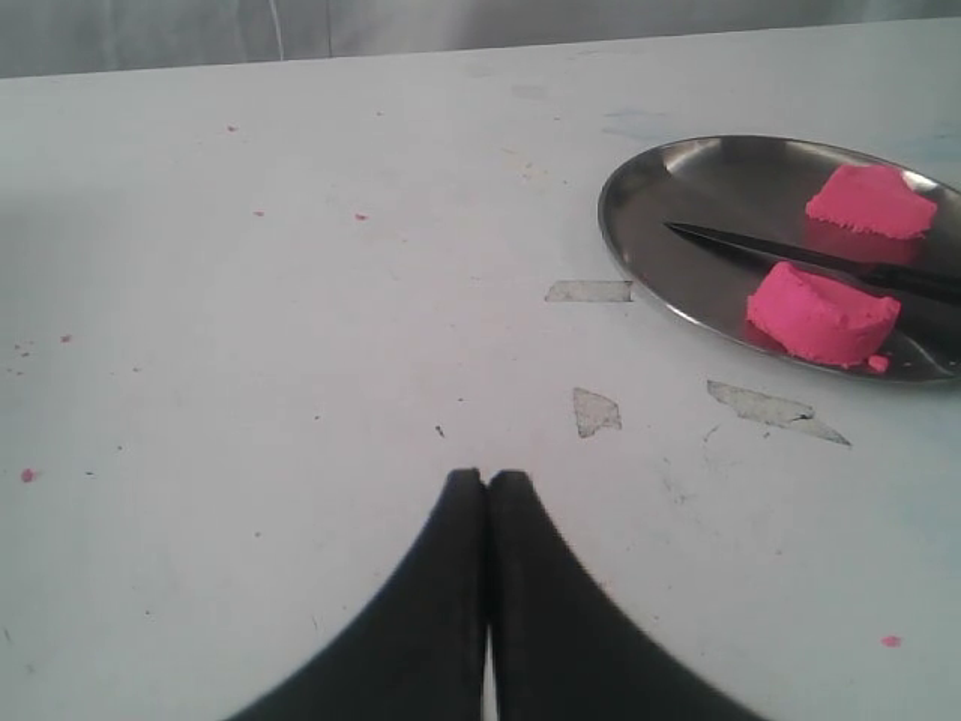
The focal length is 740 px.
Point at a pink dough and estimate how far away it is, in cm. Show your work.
Pixel: (822, 319)
Endpoints: (805, 358), (832, 280)
Apparent size = sqrt((832 - 805)^2 + (358 - 280)^2) = 83 px
Actual size ≈ 4.5 cm
Depth = focal length * actual size / apparent size = 740 * 4.5 / 83 = 40.1 cm
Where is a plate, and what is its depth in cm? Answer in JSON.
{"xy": [742, 184], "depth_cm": 51.2}
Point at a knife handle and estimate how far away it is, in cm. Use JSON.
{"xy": [936, 286], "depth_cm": 40.0}
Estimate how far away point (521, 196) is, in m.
0.501
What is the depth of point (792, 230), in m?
0.483
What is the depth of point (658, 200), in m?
0.494
